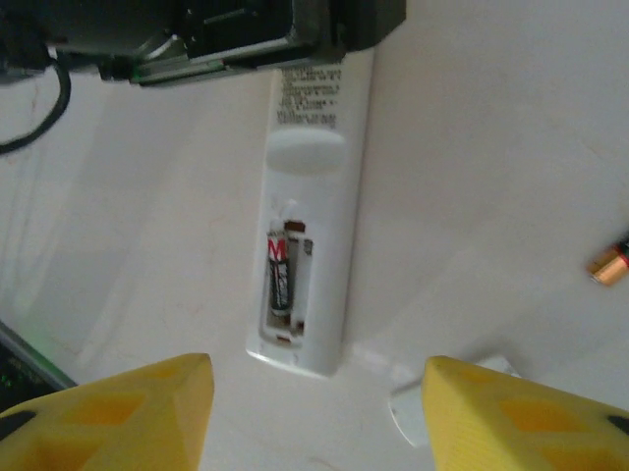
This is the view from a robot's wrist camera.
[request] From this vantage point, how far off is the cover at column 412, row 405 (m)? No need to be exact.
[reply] 0.18
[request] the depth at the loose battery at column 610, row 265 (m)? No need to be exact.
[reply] 0.14
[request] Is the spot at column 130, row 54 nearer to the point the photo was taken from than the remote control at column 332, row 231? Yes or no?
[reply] Yes.
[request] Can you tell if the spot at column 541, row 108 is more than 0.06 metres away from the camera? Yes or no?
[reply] Yes.
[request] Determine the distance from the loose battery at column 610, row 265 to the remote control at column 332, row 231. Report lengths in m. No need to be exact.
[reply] 0.11
